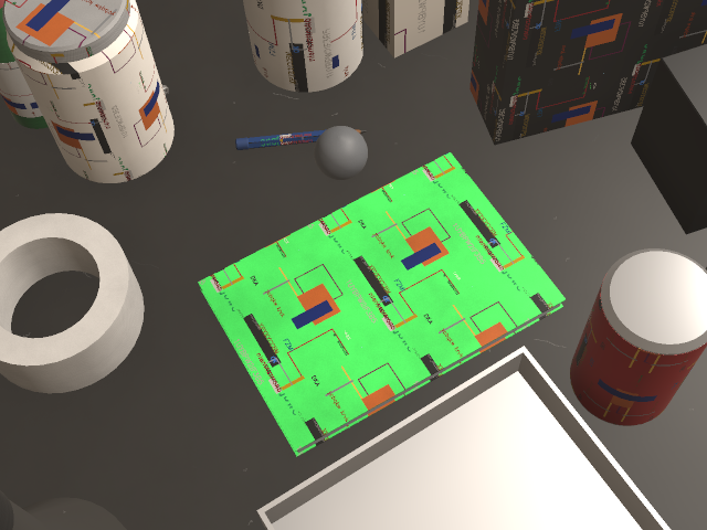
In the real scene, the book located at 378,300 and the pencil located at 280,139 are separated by 0.158 metres, point to point.
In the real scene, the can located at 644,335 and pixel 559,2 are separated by 0.225 metres, point to point.
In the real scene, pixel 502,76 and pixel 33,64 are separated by 0.314 metres, point to point.
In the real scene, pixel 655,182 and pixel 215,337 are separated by 0.336 metres, point to point.
